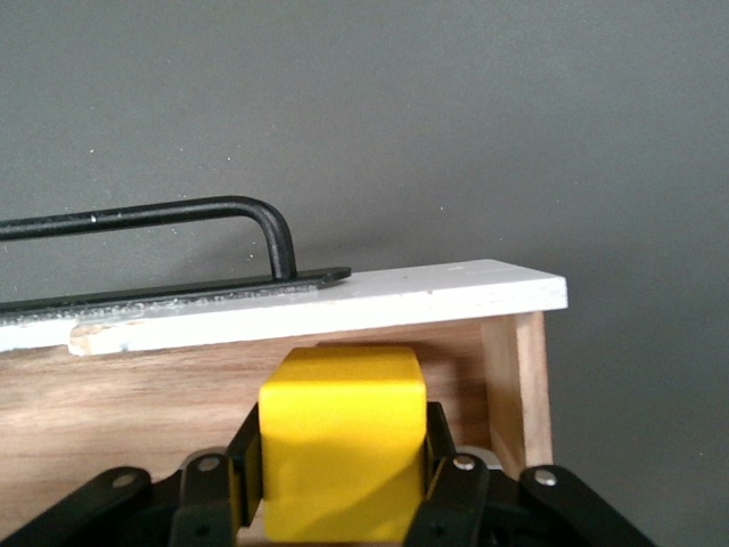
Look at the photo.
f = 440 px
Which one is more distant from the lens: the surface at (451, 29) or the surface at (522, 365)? The surface at (451, 29).
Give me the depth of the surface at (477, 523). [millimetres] 89 millimetres.
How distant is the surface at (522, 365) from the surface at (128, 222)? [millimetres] 147 millimetres.
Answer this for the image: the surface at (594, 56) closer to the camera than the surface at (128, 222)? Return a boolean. False
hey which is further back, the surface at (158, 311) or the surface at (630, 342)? The surface at (630, 342).
